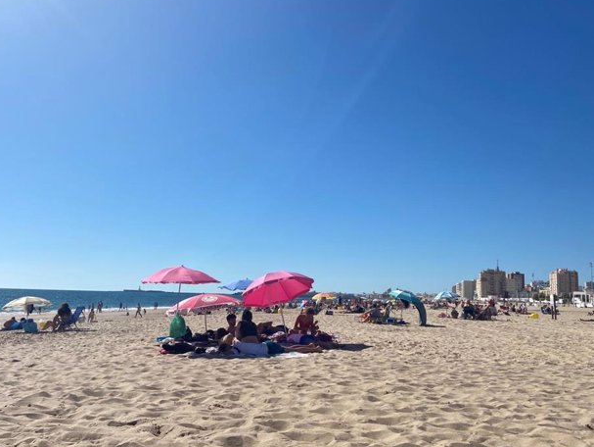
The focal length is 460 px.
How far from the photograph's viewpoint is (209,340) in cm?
1000

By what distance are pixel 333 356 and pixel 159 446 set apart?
553 centimetres

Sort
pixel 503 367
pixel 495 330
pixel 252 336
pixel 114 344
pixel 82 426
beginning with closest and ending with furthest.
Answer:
pixel 82 426, pixel 503 367, pixel 252 336, pixel 114 344, pixel 495 330

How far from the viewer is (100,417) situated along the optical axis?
4468 millimetres

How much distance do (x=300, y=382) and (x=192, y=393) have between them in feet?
4.83

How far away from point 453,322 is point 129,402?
20.0m

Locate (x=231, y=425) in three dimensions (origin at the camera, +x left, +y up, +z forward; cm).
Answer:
(60, -187, 419)

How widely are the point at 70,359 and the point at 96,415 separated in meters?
5.07

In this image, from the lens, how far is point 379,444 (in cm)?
369

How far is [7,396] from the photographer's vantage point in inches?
209

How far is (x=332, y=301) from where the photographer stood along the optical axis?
5445 cm

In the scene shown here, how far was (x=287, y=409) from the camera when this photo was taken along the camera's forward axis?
15.5 ft

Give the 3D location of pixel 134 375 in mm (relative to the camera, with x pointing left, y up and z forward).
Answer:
(2410, -2262, 6730)

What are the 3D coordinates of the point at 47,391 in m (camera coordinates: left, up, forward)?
(3.04, -2.05, 5.53)

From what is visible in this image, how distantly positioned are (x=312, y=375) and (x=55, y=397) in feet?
11.0

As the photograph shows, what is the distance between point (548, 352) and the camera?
412 inches

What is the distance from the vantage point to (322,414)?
457 cm

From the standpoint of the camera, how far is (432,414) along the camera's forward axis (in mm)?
4584

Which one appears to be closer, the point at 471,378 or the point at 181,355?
the point at 471,378

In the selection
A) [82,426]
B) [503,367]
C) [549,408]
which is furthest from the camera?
[503,367]

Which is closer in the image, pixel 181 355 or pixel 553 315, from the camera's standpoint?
pixel 181 355

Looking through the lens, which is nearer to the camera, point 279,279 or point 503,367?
point 503,367

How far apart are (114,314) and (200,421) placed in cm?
4428
